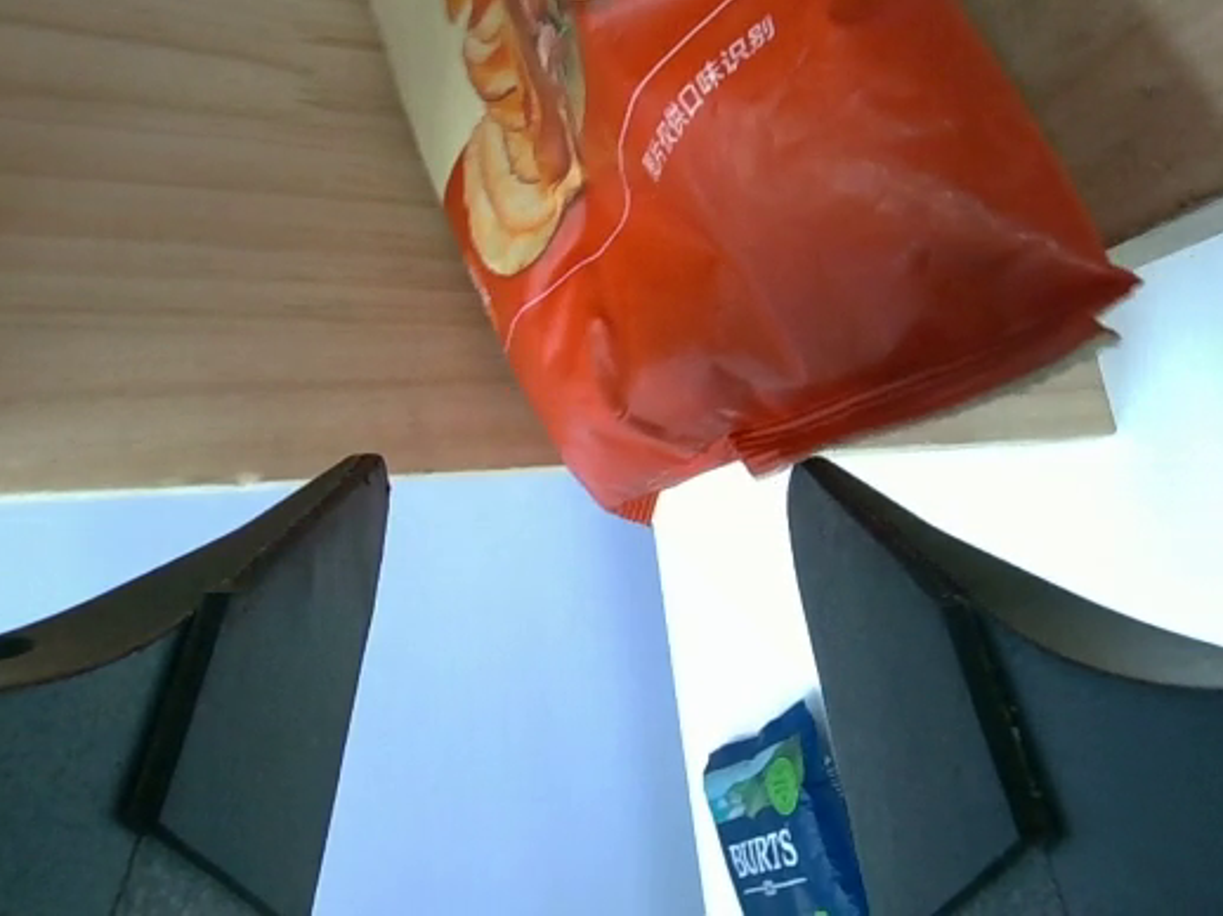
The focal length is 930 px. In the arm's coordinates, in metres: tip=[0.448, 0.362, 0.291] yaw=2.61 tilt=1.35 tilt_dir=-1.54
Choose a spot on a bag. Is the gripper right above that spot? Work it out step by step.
Bag: pixel (766, 218)
Spot straight below the gripper: (766, 475)
Offset right in the picture ≈ 0.019 m
Offset up in the picture ≈ 0.040 m
Picture right, in the arm's axes = (cos(yaw), sin(yaw)) = (cos(2.61), sin(2.61)) = (-0.862, 0.507)
Picture up, in the arm's axes = (-sin(yaw), cos(yaw)) = (-0.507, -0.862)
Move = offset right * picture right + offset up * picture up = 0.019 * (-0.862, 0.507) + 0.040 * (-0.507, -0.862) = (-0.037, -0.025) m
Target = tip + move = (0.448, 0.362) + (-0.037, -0.025) = (0.411, 0.337) m
Distance to move = sqrt((-0.037)^2 + (-0.025)^2) = 0.045 m
Lined up (within 0.02 m)? 0.045 >= 0.02, so no
